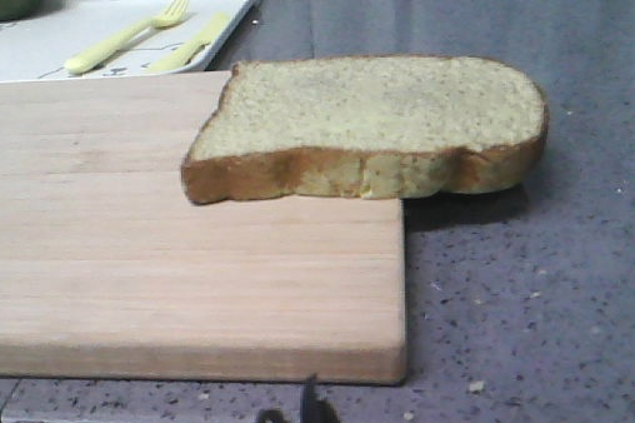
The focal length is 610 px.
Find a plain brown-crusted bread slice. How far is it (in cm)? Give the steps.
Position in the image: (349, 125)
Opposite edges: (200, 132), (546, 122)
Size in pixels = sqrt((546 - 200)^2 + (132 - 122)^2) = 346 px
Physical size ≈ 13.8 cm
Depth = focal length * physical size / size in pixels = 610 * 13.8 / 346 = 24.3 cm
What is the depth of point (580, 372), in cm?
17.6
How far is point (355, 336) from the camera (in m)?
0.175
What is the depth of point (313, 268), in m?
0.202
